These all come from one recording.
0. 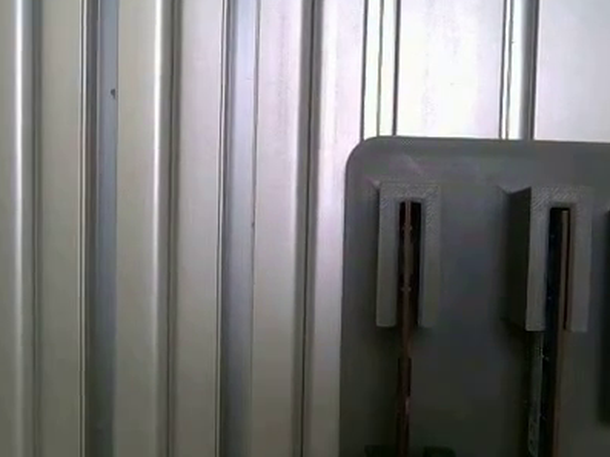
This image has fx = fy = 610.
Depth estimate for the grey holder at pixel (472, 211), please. about 0.163m
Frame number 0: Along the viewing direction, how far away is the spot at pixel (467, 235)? about 0.163m
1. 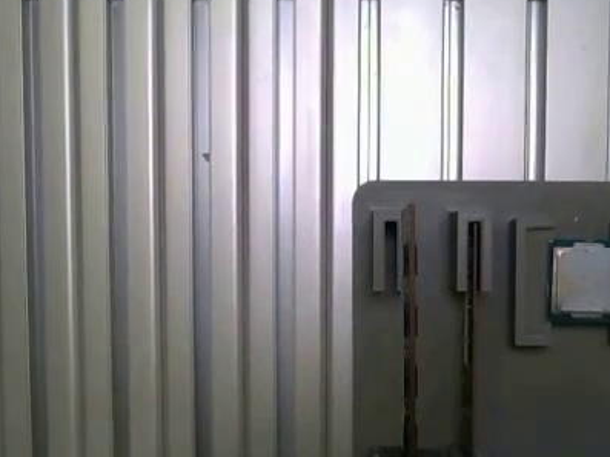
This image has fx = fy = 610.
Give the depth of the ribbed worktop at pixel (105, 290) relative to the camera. about 0.296m
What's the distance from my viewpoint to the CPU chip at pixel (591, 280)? about 0.257m
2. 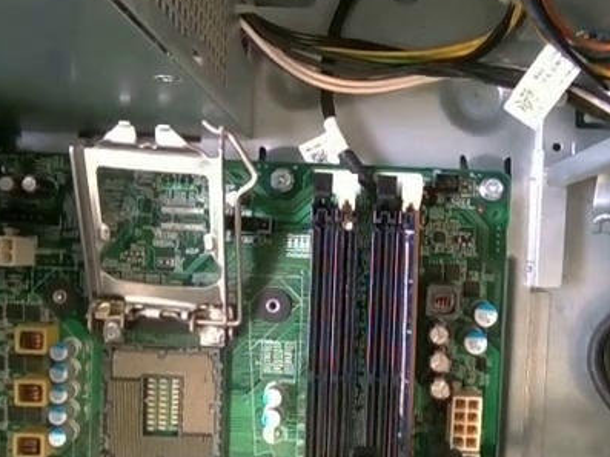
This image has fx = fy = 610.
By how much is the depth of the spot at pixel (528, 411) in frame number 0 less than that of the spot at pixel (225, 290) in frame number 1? 0.134m
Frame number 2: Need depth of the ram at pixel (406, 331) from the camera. about 0.195m
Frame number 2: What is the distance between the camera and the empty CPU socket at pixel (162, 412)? about 0.215m
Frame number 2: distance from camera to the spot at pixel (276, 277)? about 0.214m
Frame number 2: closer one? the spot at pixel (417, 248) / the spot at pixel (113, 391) the spot at pixel (417, 248)
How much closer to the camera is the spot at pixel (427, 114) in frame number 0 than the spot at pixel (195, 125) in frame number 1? 0.124m
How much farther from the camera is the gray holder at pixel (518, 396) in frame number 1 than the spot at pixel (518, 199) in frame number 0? 0.114m
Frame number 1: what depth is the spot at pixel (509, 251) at about 0.269m
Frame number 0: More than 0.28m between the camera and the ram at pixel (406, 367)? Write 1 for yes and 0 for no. 0
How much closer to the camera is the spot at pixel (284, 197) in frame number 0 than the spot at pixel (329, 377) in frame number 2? 0.030m
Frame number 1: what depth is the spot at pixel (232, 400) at about 0.289m
